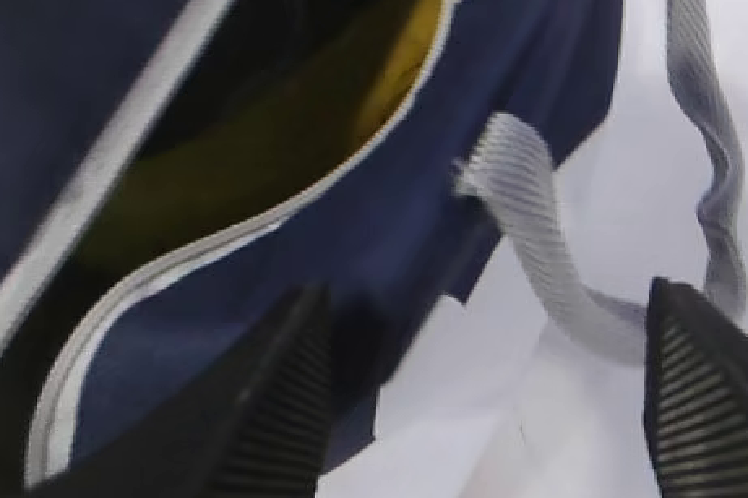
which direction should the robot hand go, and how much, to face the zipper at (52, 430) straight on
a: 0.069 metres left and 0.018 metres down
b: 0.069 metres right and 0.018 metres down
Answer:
a
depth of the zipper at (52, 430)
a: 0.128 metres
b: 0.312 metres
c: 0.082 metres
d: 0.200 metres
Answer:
a
